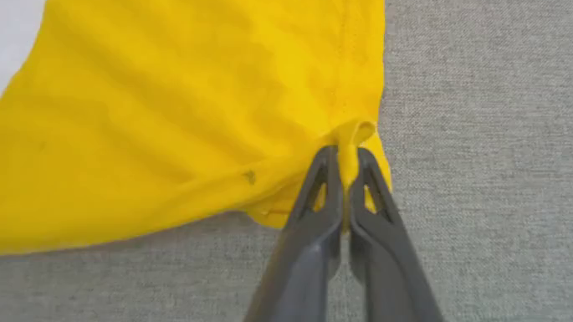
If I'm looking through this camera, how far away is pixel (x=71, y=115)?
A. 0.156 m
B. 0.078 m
A
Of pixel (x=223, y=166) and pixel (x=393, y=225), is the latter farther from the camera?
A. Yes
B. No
B
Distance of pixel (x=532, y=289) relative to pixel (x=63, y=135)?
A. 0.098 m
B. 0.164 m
B
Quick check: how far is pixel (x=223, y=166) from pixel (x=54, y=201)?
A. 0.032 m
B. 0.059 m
B
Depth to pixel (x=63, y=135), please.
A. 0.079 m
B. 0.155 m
B
